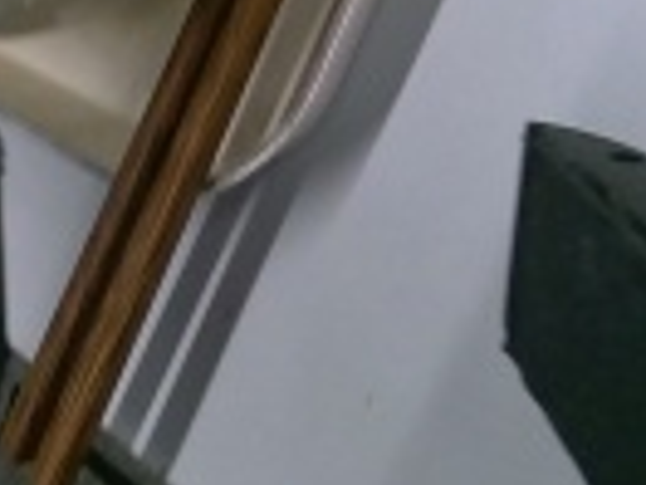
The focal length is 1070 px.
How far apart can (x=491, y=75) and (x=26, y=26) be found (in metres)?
0.07

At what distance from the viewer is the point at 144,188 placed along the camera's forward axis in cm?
17.3

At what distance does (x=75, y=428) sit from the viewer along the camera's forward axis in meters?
0.17

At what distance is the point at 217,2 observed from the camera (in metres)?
0.17

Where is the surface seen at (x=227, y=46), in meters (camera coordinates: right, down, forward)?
(-0.015, -0.031, 0.166)

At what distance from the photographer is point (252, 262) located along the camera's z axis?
190 millimetres

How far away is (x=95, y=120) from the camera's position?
7.91 inches

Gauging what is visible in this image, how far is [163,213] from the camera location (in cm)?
17.0

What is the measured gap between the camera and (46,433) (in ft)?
0.58

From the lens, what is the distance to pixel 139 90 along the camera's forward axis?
0.20m

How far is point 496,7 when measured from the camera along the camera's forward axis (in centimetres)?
17.2

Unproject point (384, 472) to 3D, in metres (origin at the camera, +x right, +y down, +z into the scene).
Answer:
(0.009, 0.036, 0.175)

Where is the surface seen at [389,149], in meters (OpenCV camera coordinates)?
(0.010, -0.016, 0.179)
